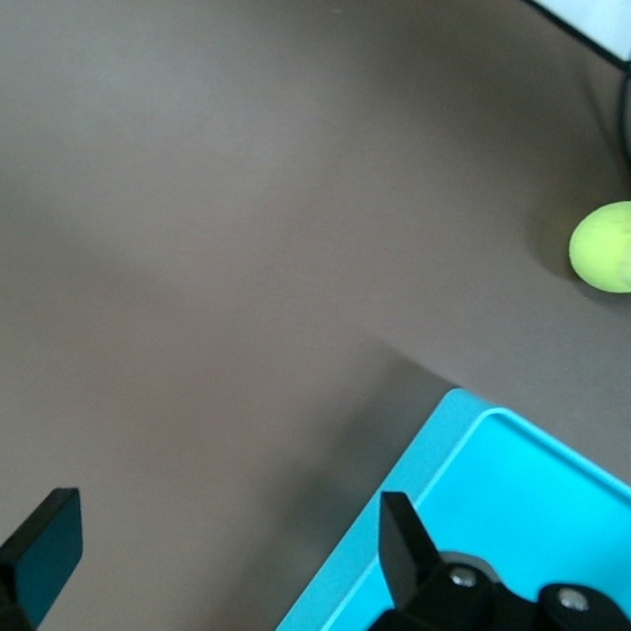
(1) Rotate the picture 90 degrees clockwise: which edge, top or bottom, is the blue bin located at (x=500, y=493) now closer to?
Solution: Bottom
(2) Stitching this image onto the right end of a panorama, would the blue bin located at (x=500, y=493) sit nearer the stitch line than the far edge?
Solution: No
(3) The tennis ball lands on which side, left or right, if the image is flipped top-to-bottom?
Solution: Right
